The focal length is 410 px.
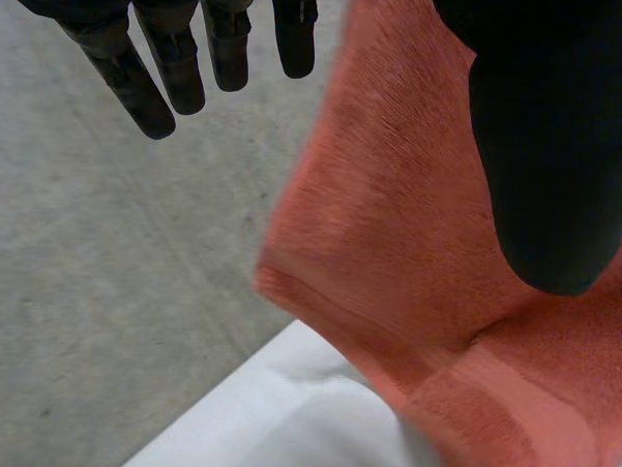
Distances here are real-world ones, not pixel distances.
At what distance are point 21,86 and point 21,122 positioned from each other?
39 mm

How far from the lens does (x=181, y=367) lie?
19.63 inches

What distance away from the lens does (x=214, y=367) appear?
0.521 metres

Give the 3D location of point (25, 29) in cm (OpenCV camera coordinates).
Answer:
(-30.5, -21.8, 42.7)

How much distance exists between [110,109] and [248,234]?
22.4cm

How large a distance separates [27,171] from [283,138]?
12.13 inches

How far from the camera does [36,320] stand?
42.5cm

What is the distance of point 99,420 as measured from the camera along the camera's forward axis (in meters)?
0.454

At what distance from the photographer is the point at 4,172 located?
41.5 cm

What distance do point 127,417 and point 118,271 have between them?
17.0cm

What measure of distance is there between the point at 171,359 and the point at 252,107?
1.122 ft

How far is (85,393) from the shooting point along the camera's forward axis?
0.447 metres

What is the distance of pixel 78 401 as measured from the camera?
44.3 centimetres

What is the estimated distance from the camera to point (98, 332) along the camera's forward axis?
0.454 m

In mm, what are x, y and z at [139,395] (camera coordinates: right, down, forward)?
(-202, 190, 474)

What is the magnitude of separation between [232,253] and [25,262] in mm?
227

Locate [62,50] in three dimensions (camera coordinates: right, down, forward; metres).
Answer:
(-0.275, -0.203, 0.442)

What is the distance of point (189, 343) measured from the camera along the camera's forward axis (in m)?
0.505
